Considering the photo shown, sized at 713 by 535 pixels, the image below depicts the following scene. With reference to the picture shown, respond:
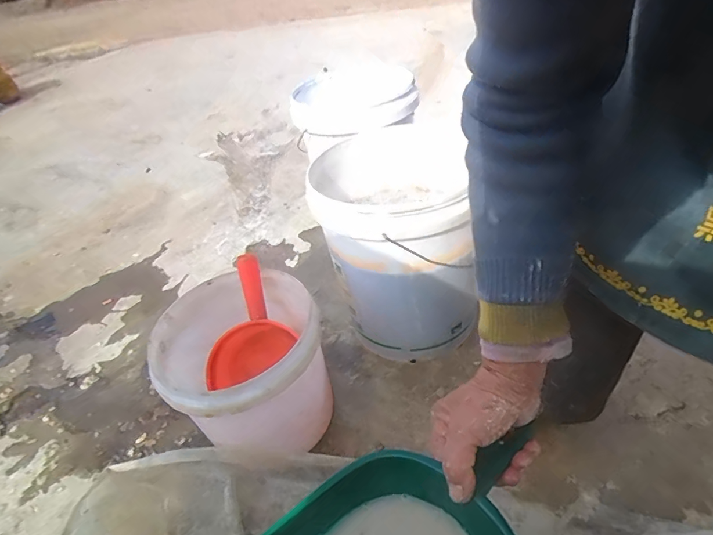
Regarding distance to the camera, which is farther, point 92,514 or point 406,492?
point 92,514

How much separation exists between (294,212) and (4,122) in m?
1.746

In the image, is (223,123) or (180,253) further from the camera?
(223,123)

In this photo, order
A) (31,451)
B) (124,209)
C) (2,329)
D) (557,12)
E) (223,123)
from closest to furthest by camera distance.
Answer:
(557,12) → (31,451) → (2,329) → (124,209) → (223,123)

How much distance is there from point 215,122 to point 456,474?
221.0 centimetres

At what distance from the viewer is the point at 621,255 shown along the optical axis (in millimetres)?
376

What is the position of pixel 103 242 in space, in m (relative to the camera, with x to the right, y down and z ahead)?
(-0.776, -0.075, 1.341)

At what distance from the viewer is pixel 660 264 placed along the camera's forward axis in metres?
0.372

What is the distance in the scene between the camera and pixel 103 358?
968 mm

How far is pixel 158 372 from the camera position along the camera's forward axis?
616 mm

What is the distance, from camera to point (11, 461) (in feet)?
2.545

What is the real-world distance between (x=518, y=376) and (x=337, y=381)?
534mm

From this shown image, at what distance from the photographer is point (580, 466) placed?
63.4 cm

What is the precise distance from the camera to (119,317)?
106.6 cm

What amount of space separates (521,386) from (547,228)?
129 millimetres

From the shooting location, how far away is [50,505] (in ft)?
2.337

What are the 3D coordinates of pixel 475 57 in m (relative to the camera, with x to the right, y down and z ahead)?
(0.080, -0.141, 0.292)

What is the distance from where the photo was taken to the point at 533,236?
32.4 centimetres

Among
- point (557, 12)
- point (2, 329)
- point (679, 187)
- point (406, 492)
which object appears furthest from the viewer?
point (2, 329)

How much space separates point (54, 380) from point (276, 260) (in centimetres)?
56.8

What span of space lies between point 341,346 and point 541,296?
63.3 centimetres

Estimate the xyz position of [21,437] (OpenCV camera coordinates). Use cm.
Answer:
(-62.9, 32.0, 81.4)

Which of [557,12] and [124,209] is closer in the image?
[557,12]
